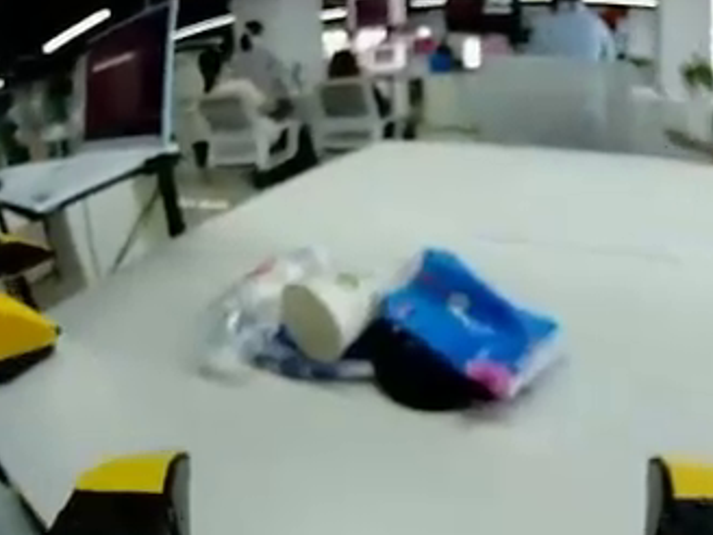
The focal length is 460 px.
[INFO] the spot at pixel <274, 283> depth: 42.0 cm
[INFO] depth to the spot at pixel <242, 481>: 27.8 cm
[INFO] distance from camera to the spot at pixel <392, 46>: 337.9 cm
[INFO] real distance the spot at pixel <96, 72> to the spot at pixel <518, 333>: 91.0 cm
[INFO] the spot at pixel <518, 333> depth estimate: 32.3 cm
